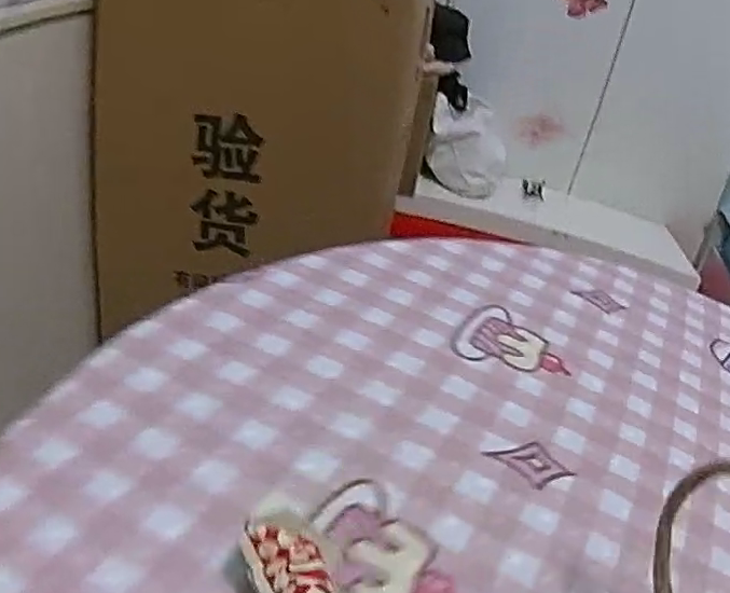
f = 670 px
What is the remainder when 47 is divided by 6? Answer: The remainder is 5, because 6 times 7 is 42 and 47 minus 42 is 5.
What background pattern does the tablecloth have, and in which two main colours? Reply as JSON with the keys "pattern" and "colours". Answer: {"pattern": "checked", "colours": ["pink", "white"]}
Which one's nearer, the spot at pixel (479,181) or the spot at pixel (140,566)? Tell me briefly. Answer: Going with the spot at pixel (140,566).
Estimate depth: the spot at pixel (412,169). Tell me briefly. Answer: About 1.329 meters.
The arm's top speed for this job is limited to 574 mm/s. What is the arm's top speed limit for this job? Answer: 574 mm/s
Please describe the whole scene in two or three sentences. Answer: A table with a rounded edge and a cloth over it fills most of the view, with a small red and white item near the bottom and a brown curved strip at the right. Behind it stand a tall brown cardboard box and a white ledge holding a white bag and some dark items.
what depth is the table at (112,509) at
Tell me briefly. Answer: 0.180 meters or so.
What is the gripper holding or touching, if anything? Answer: Nothing that can be seen
